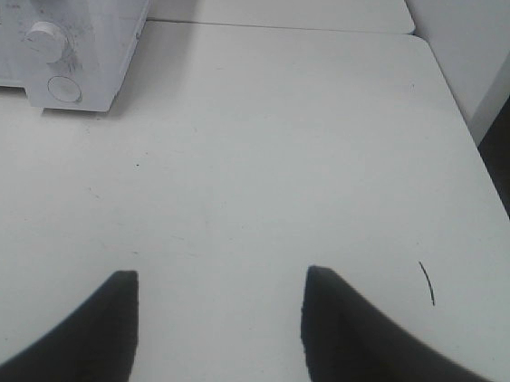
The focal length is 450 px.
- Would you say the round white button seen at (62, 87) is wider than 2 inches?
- no
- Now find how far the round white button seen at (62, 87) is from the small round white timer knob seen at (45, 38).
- 3 inches
